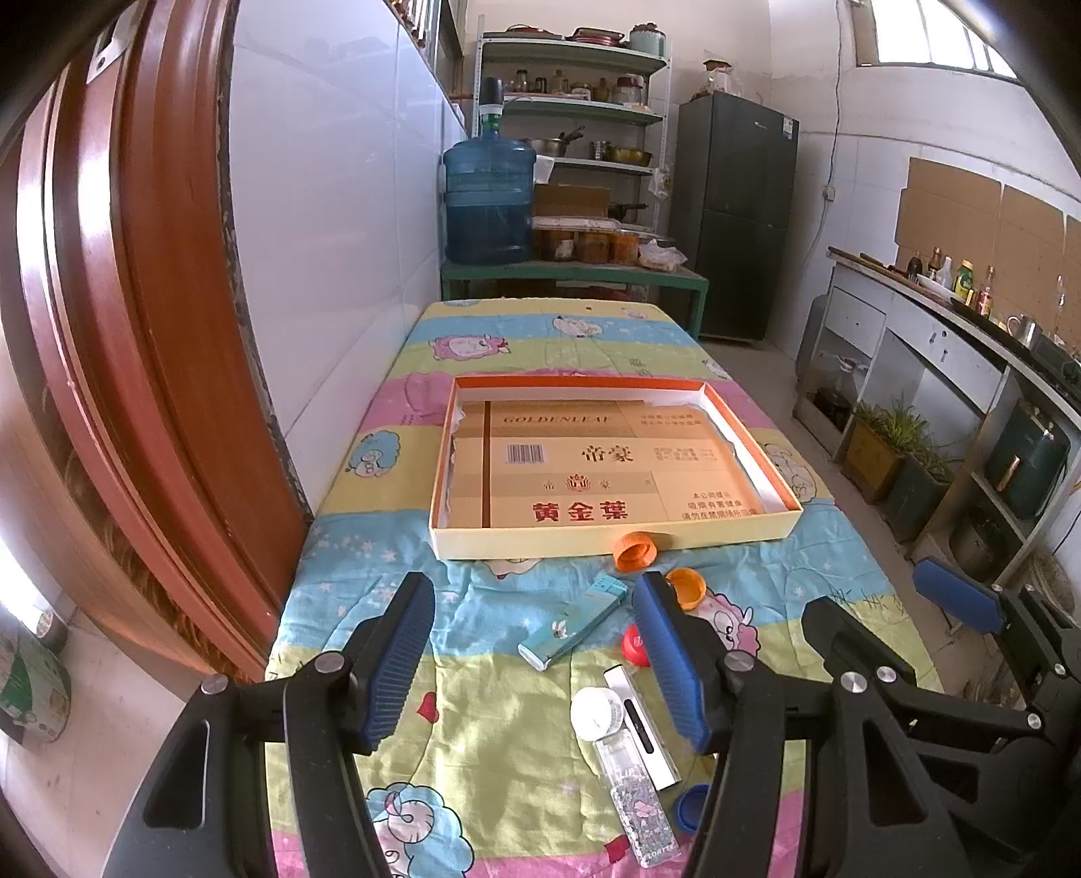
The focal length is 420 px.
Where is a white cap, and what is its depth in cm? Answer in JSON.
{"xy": [594, 705], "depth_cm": 19.2}
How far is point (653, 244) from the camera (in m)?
1.105
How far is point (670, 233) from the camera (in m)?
1.946
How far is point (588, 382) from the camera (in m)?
0.459
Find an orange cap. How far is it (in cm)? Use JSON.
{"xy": [636, 550], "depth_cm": 29.1}
